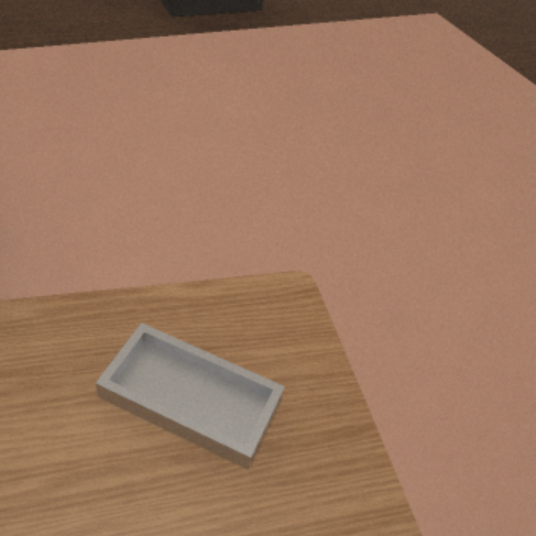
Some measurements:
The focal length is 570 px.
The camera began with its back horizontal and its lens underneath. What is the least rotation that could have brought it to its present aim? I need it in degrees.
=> 44
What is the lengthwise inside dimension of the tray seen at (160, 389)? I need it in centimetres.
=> 7.0
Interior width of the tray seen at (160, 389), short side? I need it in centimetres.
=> 3.2
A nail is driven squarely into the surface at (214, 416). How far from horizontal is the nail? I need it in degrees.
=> 90
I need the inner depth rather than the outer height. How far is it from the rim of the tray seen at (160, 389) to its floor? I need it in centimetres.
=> 0.8
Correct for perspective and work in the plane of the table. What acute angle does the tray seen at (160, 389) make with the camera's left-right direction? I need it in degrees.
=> 23
